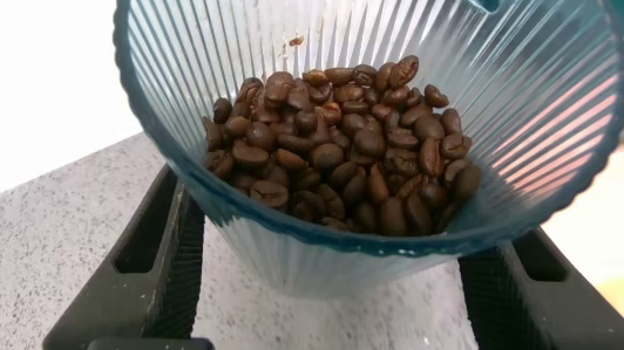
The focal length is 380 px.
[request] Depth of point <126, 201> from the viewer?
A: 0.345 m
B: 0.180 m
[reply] A
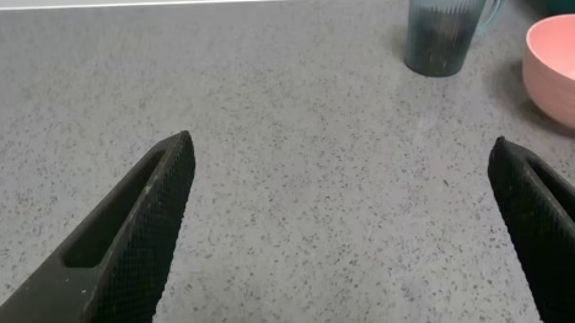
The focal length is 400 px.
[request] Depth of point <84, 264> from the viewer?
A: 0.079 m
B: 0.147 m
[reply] A
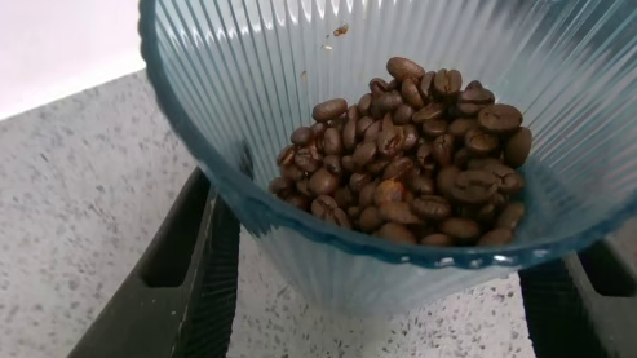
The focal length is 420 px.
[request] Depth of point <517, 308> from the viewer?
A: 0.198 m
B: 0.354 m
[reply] A
